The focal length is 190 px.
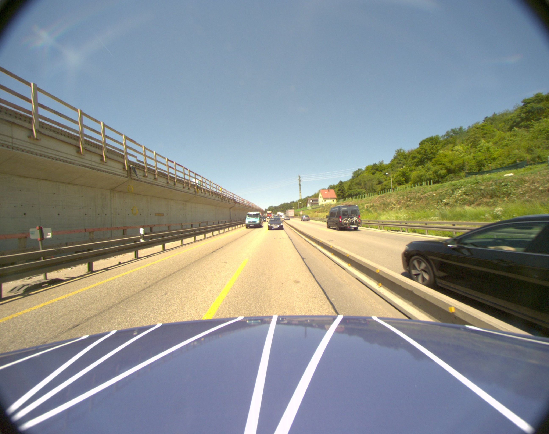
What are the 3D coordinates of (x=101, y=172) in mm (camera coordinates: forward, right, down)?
(9585, -8642, -2304)

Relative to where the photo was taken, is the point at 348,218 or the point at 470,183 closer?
the point at 348,218

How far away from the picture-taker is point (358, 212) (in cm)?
1734

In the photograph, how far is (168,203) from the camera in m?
17.4

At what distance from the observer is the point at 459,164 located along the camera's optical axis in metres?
43.1

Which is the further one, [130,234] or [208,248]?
[130,234]

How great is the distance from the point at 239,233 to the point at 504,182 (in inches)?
1202

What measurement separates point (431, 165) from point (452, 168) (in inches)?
183

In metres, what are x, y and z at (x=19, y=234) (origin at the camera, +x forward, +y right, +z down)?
(7.26, -9.65, 0.57)

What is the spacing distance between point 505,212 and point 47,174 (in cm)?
3248

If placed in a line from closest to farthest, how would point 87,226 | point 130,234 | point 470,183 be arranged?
1. point 87,226
2. point 130,234
3. point 470,183

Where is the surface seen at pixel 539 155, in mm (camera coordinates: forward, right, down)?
(33732, 46229, -11179)

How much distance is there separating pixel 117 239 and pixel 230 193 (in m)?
25.3

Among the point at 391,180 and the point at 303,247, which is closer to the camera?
the point at 303,247

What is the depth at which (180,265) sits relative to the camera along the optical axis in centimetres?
710

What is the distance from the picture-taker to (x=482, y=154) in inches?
1666

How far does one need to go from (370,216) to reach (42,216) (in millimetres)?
40318

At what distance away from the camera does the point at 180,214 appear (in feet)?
63.6

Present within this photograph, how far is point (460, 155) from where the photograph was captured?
4674 cm

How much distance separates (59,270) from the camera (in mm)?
4925

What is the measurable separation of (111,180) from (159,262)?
616 centimetres

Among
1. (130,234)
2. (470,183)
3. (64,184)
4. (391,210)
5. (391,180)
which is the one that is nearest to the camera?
(64,184)

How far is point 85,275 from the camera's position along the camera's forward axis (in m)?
5.95
